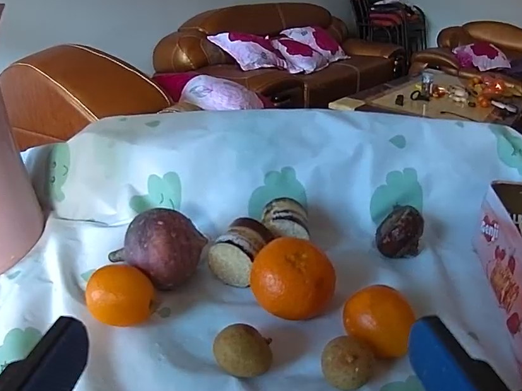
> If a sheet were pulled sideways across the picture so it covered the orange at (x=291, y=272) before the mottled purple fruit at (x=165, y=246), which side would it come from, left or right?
Right.
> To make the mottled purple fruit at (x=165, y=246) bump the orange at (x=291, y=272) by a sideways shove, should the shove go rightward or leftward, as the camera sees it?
Rightward.
